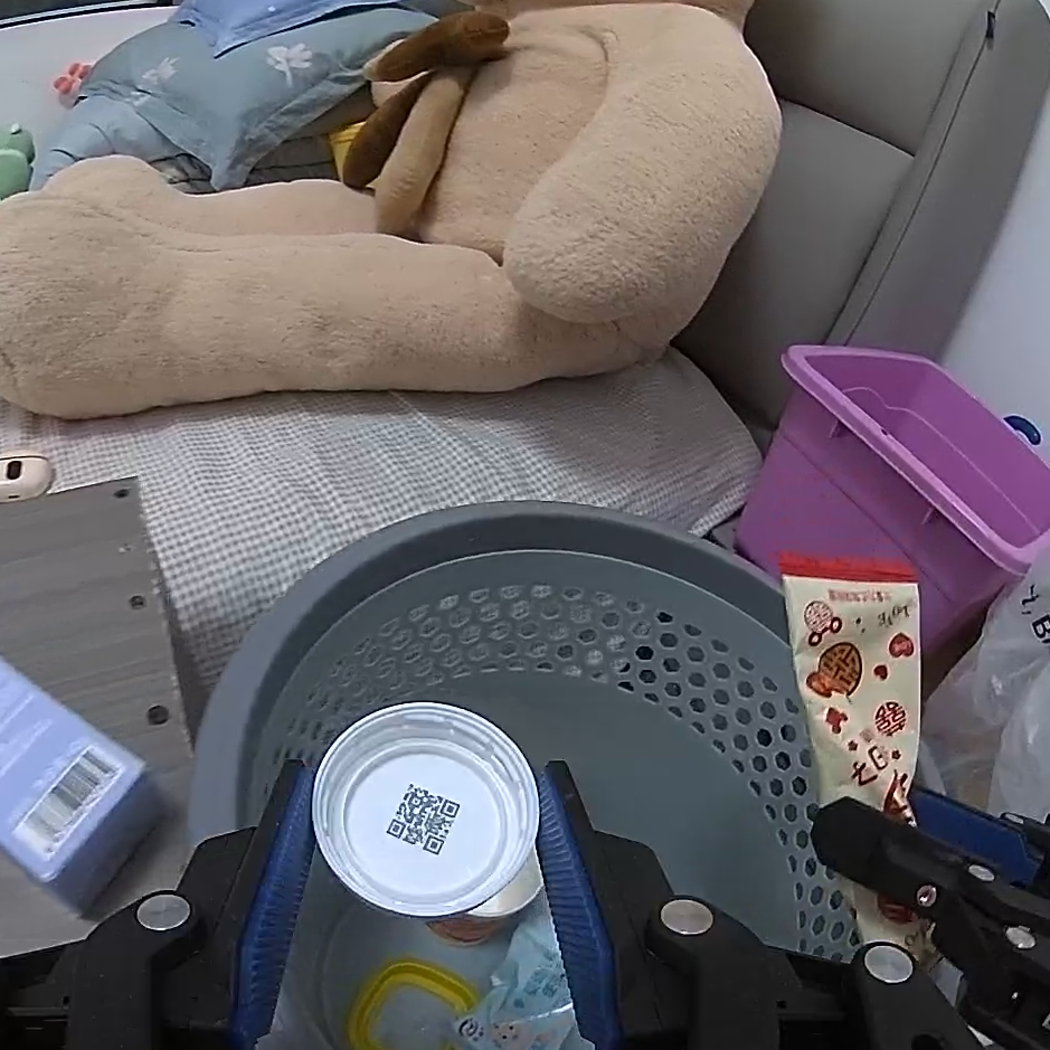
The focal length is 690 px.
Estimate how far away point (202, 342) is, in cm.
46.3
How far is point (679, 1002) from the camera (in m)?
0.066
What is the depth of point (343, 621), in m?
0.239
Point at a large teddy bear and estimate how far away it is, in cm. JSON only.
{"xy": [608, 159], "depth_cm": 35.7}
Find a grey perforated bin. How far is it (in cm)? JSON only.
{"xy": [621, 643], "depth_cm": 31.5}
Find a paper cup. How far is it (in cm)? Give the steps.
Pixel: (422, 790)
Opposite edges: (426, 702), (426, 918)
Span in the image = 918 - 702 = 216 px
True span ≈ 3.9 cm
Depth = focal length * true span / span in the image = 690 * 3.9 / 216 = 12.5 cm
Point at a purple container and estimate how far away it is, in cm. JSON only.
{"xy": [888, 461], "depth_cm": 38.1}
